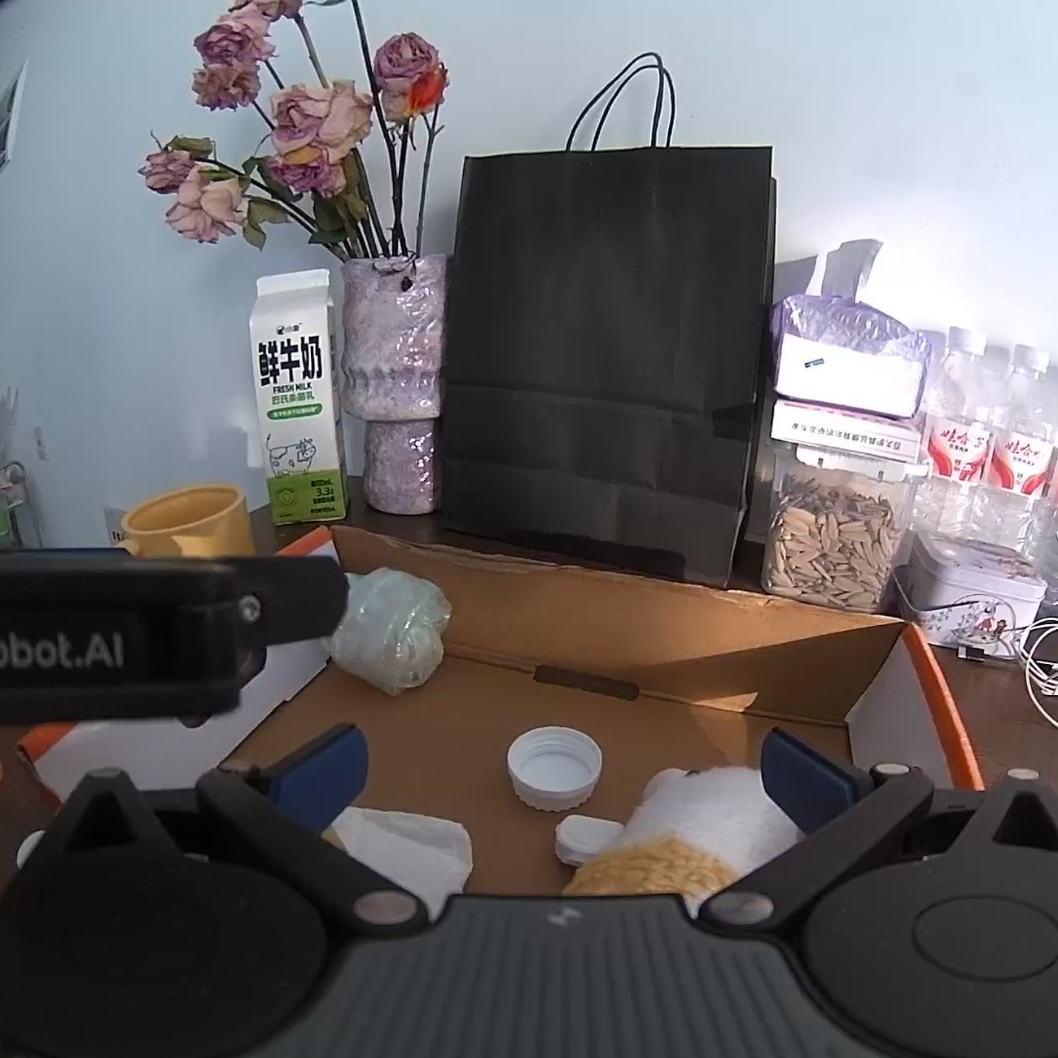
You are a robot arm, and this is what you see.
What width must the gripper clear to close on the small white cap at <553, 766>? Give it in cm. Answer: 4.0 centimetres
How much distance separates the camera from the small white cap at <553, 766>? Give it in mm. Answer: 255 millimetres
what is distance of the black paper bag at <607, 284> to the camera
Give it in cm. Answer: 40.7 centimetres
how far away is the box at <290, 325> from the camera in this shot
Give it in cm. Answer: 45.0 centimetres
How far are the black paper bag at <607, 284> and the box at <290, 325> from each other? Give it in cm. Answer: 27.2 centimetres
